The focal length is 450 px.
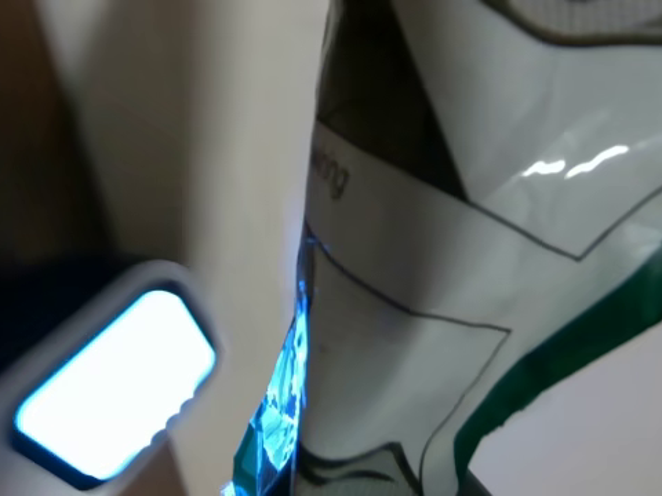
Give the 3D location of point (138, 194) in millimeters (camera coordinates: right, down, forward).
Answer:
(-116, -32, 280)

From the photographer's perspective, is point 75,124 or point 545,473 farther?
point 545,473

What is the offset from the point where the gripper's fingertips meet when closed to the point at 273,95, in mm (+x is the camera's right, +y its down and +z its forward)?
(-35, -113, 138)

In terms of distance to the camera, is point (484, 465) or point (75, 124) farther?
point (484, 465)

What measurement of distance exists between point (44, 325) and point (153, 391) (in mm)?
57

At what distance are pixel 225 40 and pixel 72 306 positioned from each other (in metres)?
0.14

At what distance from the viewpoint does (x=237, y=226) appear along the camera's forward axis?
0.27 meters

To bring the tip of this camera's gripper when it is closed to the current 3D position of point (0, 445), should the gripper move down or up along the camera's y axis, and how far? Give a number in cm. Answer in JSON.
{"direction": "down", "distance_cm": 3.6}

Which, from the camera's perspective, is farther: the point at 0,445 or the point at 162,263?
the point at 162,263

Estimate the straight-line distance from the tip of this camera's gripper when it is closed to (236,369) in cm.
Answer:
24.1

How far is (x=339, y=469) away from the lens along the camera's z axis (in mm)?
62

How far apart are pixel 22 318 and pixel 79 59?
0.15 m

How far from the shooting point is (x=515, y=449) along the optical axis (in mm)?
294

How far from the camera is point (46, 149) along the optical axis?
25.0cm

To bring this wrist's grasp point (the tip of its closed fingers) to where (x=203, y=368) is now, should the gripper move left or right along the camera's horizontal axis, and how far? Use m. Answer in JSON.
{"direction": "left", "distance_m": 0.073}

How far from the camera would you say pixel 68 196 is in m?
0.26

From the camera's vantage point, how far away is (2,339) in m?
0.19

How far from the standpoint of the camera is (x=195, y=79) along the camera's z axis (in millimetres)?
241

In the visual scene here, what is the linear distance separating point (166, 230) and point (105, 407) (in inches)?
4.67

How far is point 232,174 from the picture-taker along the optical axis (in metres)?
0.26

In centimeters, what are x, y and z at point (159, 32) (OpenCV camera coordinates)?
(-8.8, -11.2, 23.7)

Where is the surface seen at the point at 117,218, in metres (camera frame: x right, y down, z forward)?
(-0.133, -0.019, 0.290)

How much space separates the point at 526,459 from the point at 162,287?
26.0cm

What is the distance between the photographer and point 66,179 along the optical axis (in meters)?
0.26

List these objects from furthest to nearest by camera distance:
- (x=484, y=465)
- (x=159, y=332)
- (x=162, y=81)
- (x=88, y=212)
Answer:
(x=484, y=465) → (x=88, y=212) → (x=162, y=81) → (x=159, y=332)

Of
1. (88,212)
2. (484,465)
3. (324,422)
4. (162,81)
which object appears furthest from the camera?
(484,465)
